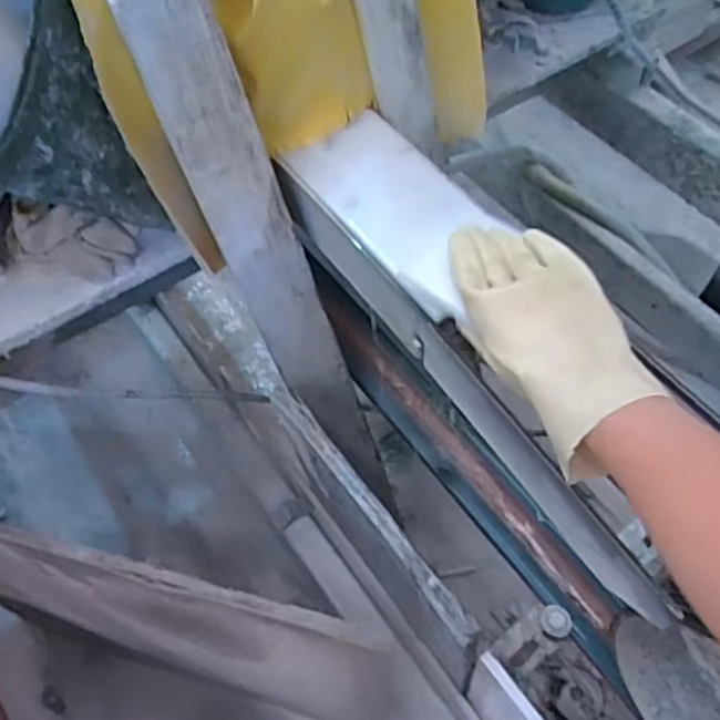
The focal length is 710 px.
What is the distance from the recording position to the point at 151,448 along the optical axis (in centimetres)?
133.2

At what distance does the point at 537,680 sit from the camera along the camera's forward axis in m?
1.120

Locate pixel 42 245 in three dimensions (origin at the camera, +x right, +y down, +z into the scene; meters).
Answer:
(-0.279, -0.101, 0.622)

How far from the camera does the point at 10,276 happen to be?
0.655 metres

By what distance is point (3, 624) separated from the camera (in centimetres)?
117.2

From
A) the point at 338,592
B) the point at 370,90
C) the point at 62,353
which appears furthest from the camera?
the point at 62,353

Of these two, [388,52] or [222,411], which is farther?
[222,411]

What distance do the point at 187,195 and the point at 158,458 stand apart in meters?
0.835

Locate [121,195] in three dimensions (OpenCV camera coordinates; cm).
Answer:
(-19.5, -13.4, 57.8)

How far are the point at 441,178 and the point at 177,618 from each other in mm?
482

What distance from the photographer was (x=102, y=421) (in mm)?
1372

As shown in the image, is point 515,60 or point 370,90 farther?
point 515,60

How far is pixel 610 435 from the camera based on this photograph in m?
0.377

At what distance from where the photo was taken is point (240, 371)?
1452mm

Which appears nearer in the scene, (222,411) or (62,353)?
(222,411)

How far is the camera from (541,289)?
1.467 ft

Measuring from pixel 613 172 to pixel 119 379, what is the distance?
4.005 ft

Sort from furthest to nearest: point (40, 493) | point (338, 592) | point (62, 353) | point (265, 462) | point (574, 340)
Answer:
point (62, 353), point (40, 493), point (265, 462), point (338, 592), point (574, 340)

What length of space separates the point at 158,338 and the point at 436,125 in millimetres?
711

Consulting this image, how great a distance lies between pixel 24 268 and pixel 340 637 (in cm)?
43.0

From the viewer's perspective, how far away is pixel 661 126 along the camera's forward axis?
42.32 inches

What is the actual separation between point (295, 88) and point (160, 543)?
0.905 meters

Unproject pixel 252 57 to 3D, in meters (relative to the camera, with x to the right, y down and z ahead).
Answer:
(-0.087, -0.244, 0.570)
